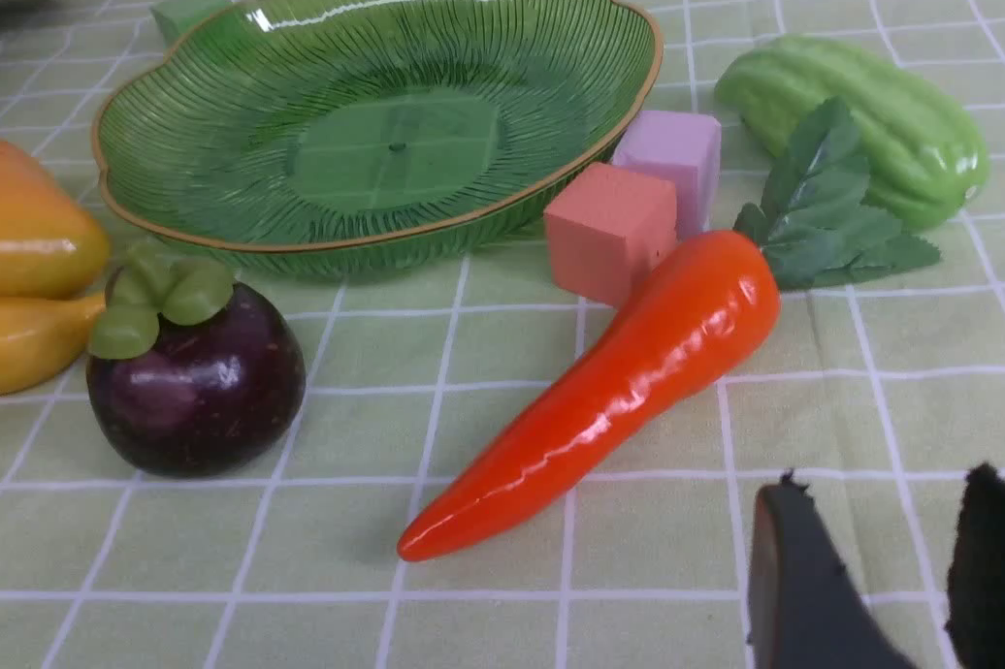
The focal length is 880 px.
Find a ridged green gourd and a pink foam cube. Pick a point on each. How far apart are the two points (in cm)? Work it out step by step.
Ridged green gourd: pixel (923, 142), depth ≈ 30.3 cm
Pink foam cube: pixel (612, 209), depth ≈ 30.5 cm
Difference across the image ≈ 10.8 cm
Depth difference = 30.5 - 30.3 = 0.2 cm
Straight-line distance = sqrt(difference across the image^2 + depth difference^2) = sqrt(10.8^2 + 0.2^2) = 10.8 cm
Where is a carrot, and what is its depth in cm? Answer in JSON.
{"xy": [811, 240], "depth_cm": 29.2}
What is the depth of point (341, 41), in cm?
47.1
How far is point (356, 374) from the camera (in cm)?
31.3
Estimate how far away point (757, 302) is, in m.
0.270
